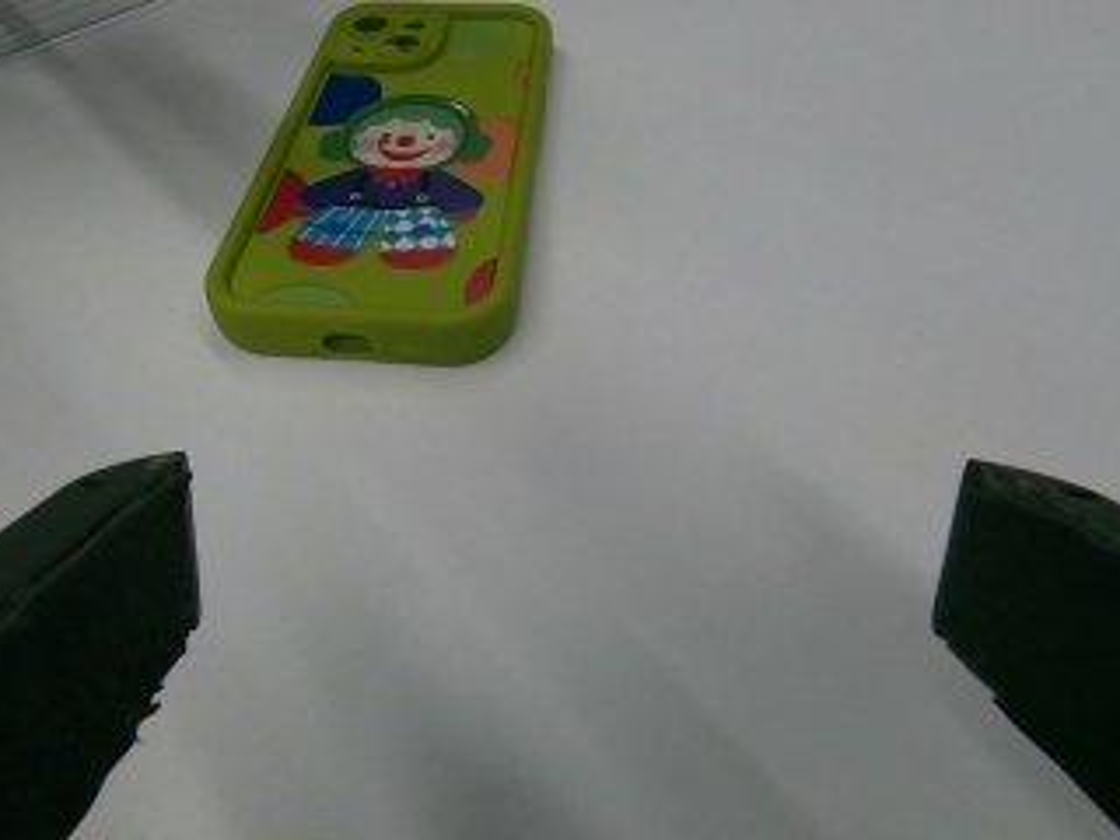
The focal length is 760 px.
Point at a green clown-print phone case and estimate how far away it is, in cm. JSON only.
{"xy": [372, 246], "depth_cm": 18.9}
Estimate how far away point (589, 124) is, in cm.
23.5
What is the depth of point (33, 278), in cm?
20.7
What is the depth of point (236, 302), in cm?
17.8
